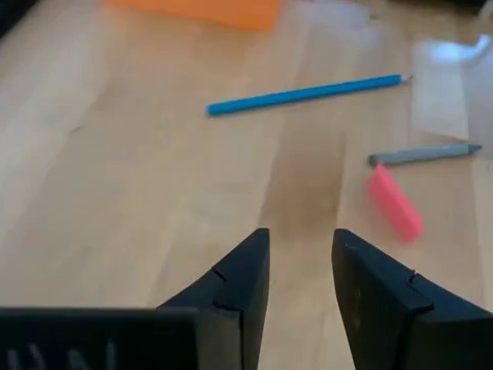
How long is the red eraser at column 401, row 214 at its longest point (millimetres)? No need to be exact. Leave out the unit.
=> 48
What's nearer the camera in this picture, the long blue pencil at column 322, row 91 or the red eraser at column 401, row 214?
=> red eraser
